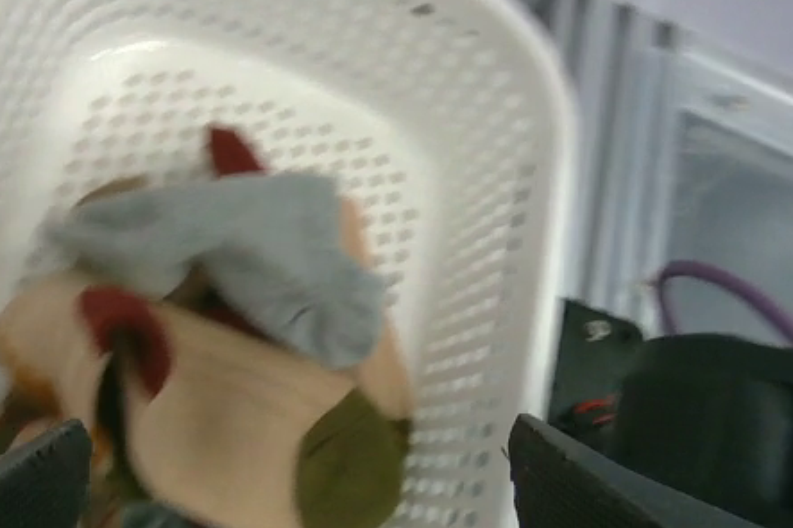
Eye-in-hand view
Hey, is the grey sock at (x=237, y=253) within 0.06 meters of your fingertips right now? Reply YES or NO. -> NO.
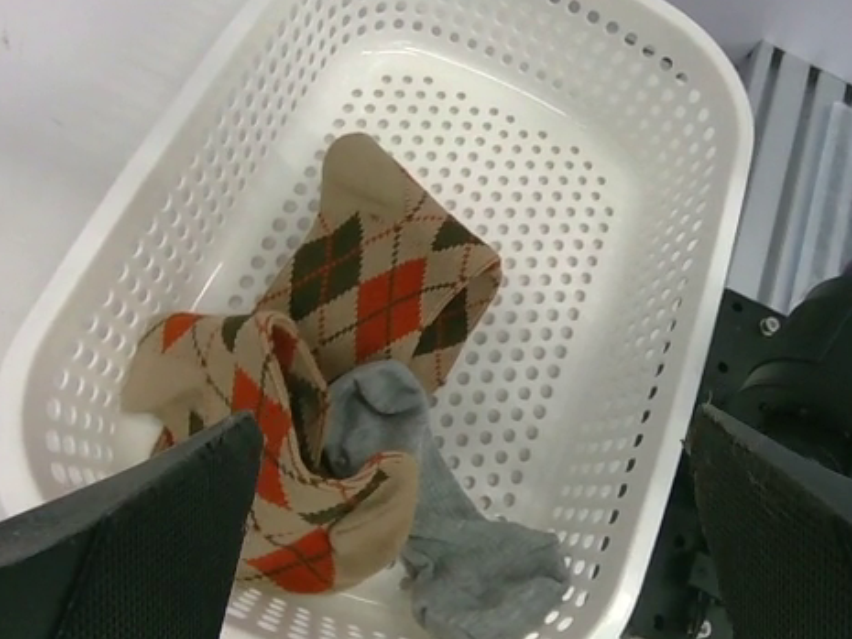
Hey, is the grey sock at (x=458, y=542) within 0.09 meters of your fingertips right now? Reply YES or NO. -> NO.
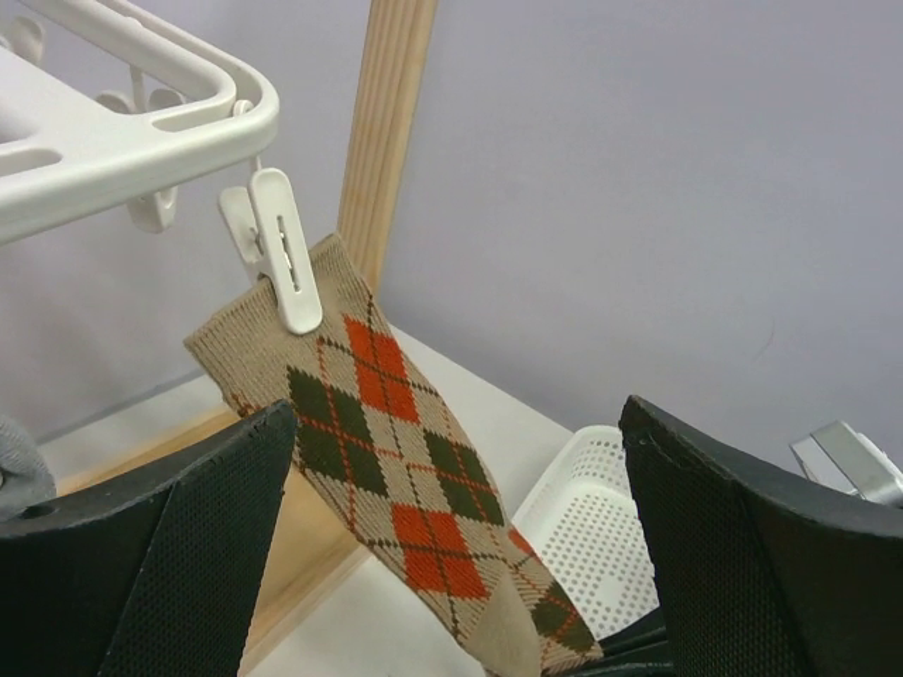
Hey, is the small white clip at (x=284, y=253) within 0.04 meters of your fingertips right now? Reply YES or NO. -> NO.
